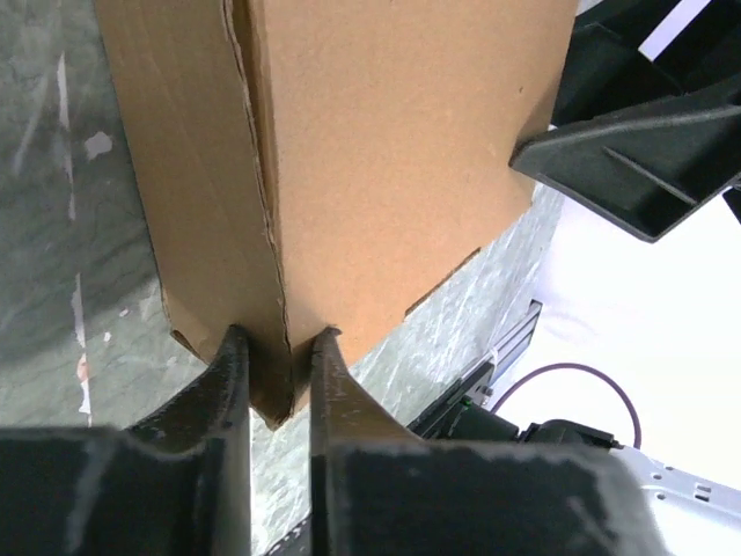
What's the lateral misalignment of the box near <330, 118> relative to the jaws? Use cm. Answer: right: 1 cm
